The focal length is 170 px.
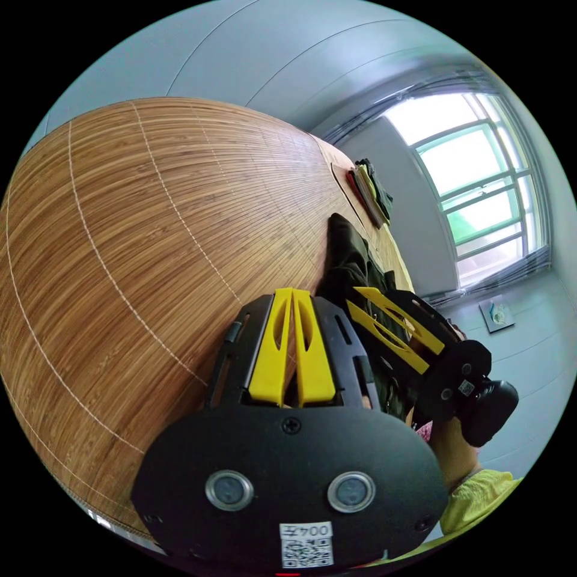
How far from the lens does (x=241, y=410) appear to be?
0.049 meters

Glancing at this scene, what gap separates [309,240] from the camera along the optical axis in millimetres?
219

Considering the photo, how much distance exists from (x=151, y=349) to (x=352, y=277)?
20.0 centimetres

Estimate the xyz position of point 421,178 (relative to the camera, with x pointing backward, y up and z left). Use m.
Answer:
(-1.102, 1.105, -1.252)

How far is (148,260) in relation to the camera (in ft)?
0.255

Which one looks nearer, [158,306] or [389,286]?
[158,306]

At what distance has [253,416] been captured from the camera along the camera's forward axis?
1.88 inches

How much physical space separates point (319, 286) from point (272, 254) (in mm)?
76

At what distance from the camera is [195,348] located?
0.296 ft

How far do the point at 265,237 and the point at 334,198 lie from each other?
0.931ft

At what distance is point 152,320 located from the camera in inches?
2.94

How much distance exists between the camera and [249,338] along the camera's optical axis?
0.082 m

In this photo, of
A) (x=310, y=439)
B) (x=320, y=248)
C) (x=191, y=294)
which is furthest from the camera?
(x=320, y=248)

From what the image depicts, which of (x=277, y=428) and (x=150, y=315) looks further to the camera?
(x=150, y=315)

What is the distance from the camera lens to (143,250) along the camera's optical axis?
76 mm

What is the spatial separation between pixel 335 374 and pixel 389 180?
189.9cm

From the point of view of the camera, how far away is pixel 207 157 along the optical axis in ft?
0.364

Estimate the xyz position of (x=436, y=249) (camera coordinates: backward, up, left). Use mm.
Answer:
(-1446, 500, -1633)

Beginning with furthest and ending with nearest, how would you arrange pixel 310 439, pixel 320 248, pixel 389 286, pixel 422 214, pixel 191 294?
1. pixel 422 214
2. pixel 389 286
3. pixel 320 248
4. pixel 191 294
5. pixel 310 439

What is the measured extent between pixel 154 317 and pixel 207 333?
1.37 inches

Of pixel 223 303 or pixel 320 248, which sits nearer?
pixel 223 303

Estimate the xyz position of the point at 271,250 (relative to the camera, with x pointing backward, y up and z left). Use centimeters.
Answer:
(-16.0, 4.1, 1.8)

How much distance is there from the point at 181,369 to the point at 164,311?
3.5cm
